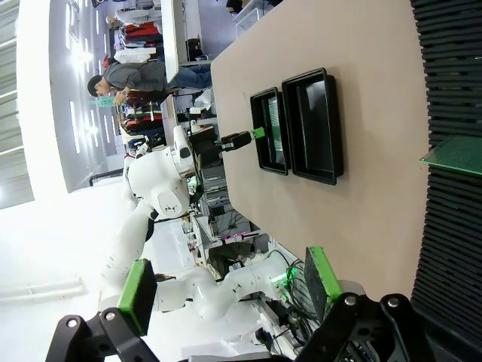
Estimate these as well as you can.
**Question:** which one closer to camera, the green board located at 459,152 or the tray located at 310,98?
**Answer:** green board

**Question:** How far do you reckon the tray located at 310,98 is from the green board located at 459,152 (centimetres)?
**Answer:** 32.4

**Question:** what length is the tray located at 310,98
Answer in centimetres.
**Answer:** 19.2

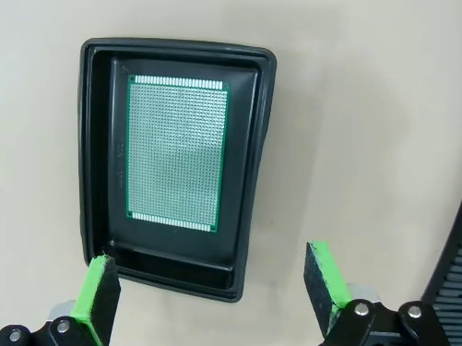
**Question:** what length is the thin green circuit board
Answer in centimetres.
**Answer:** 11.9

